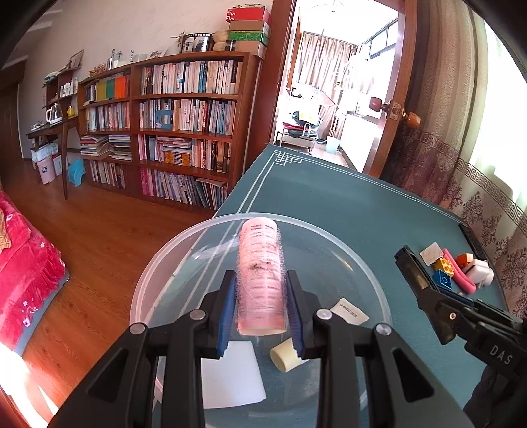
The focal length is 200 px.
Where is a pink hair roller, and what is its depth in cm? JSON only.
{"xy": [261, 277], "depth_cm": 10.2}
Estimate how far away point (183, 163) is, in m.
1.282
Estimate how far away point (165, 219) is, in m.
1.337
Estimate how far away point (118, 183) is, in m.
1.474
